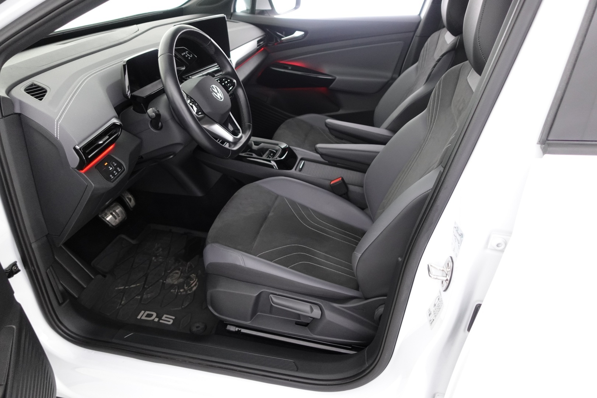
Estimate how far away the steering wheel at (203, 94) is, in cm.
109.9
